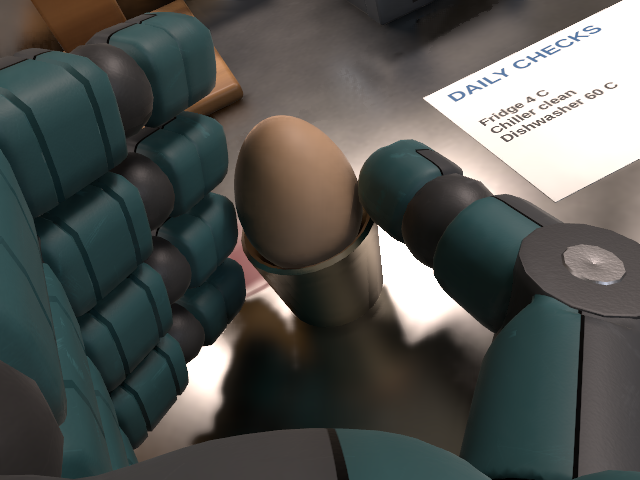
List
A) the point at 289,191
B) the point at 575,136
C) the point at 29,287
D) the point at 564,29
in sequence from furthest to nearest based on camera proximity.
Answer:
the point at 564,29, the point at 575,136, the point at 289,191, the point at 29,287

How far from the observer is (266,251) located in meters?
0.172

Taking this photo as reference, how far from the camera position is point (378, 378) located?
0.587 feet

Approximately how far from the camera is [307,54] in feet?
1.184

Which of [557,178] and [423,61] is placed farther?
[423,61]

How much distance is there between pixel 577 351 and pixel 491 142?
0.547 ft

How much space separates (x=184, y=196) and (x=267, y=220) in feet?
0.090

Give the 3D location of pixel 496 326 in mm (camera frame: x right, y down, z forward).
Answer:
(44, 22, 130)

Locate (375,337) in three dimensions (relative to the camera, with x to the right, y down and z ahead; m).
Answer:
(0.020, 0.035, 0.190)

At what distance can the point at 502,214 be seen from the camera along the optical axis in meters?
0.131

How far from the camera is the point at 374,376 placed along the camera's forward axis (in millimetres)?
180

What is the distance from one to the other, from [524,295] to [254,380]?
11.0cm

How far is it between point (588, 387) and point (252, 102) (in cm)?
28.7

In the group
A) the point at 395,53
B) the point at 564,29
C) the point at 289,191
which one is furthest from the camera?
the point at 395,53

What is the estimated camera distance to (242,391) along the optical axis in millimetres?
191

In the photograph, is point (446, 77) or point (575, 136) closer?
point (575, 136)

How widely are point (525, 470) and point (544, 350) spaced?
0.025 metres

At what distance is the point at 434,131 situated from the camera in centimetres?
26.3

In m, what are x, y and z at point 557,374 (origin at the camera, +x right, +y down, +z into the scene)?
(0.042, 0.024, 0.092)

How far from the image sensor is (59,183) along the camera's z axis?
105 millimetres

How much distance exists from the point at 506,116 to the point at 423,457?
0.244 metres

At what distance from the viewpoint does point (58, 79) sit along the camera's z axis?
0.333 feet

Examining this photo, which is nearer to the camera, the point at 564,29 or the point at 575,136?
the point at 575,136
